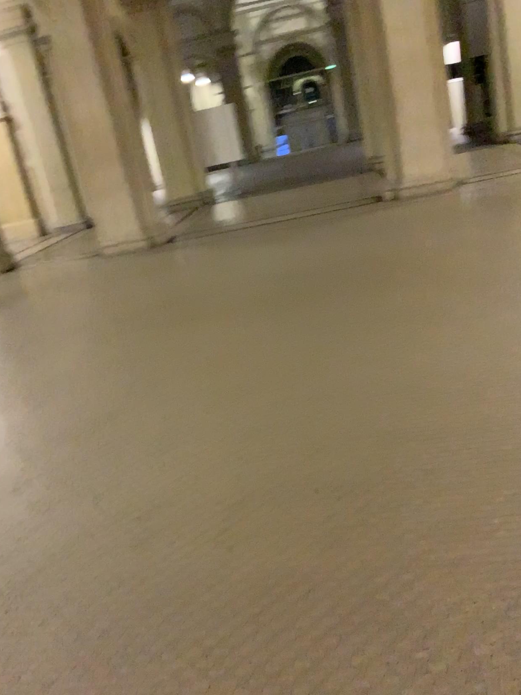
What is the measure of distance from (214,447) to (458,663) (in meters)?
1.66

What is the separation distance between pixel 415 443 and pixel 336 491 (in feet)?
1.45

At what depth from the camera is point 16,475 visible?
11.0 ft

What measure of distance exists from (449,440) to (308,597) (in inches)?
40.5

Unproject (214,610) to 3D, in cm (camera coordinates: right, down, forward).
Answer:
(-14, 82, 210)

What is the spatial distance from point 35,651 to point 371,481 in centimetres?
131

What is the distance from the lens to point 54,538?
271cm

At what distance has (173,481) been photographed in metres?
2.94

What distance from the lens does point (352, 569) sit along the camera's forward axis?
2.15 meters

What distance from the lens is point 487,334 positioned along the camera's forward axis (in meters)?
3.79

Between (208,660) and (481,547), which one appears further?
(481,547)

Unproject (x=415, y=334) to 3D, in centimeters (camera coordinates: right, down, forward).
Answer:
(93, -8, 402)

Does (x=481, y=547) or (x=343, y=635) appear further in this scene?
(x=481, y=547)

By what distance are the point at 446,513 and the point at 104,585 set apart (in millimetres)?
1207

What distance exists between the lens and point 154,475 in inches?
119

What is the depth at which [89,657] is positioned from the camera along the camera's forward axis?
202 centimetres

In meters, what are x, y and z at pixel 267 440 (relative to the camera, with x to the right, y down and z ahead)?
(0.03, 0.44, 3.14)

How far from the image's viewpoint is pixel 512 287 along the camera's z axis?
444cm

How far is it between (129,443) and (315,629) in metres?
1.71

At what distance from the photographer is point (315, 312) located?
4.81m
